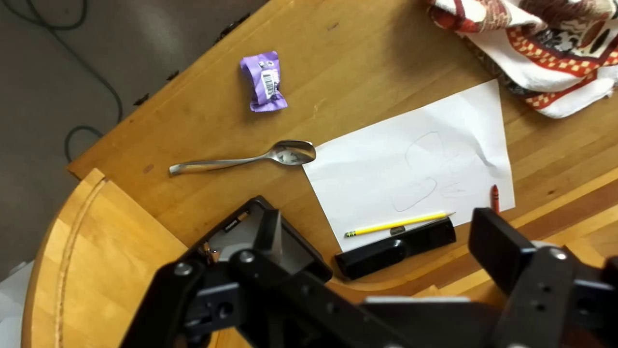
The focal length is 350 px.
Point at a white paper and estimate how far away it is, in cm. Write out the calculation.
Location: (372, 165)
Edges: (323, 210), (505, 142)
Size in the image = sqrt((505 - 323)^2 + (210 - 142)^2) = 194 px
Real size ≈ 28.1 cm
Depth = focal length * real size / size in the image = 350 * 28.1 / 194 = 50.7 cm
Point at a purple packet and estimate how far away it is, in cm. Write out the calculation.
Location: (266, 82)
Edges: (257, 54), (270, 111)
Size in the image = sqrt((270 - 257)^2 + (111 - 54)^2) = 58 px
Real size ≈ 6.9 cm
Depth = focal length * real size / size in the image = 350 * 6.9 / 58 = 41.6 cm
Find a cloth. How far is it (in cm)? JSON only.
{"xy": [555, 58], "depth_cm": 42.8}
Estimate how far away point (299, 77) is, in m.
0.446
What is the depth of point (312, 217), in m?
0.558
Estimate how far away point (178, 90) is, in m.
0.453
